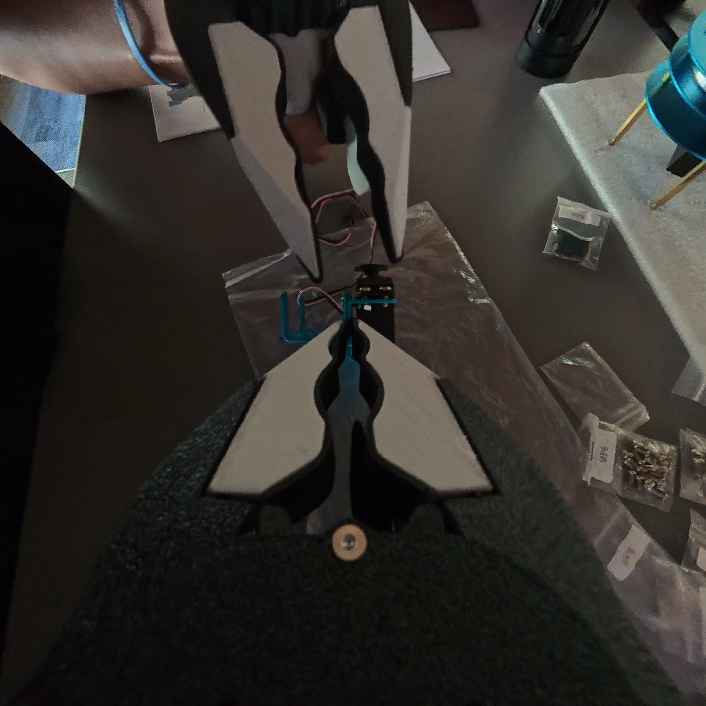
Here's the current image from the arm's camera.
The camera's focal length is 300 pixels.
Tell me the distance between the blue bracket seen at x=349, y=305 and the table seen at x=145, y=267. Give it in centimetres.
18.1 cm
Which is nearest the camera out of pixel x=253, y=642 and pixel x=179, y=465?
pixel x=253, y=642
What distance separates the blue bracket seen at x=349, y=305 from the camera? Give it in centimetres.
14.8 cm
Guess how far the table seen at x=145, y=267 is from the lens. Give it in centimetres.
22.7 cm
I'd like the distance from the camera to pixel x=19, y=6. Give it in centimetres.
20.8 cm
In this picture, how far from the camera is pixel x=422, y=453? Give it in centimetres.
7.2 cm
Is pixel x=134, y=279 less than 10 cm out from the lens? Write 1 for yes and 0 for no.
0
